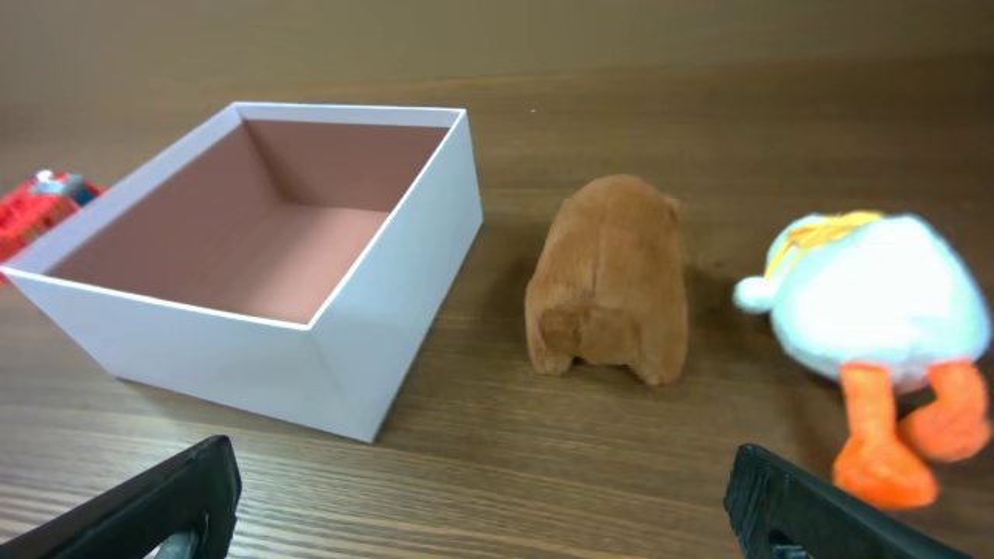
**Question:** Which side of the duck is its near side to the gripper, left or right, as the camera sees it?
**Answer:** Left

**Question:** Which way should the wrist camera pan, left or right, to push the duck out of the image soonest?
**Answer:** Left

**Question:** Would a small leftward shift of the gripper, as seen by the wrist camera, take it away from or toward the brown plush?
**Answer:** Away from

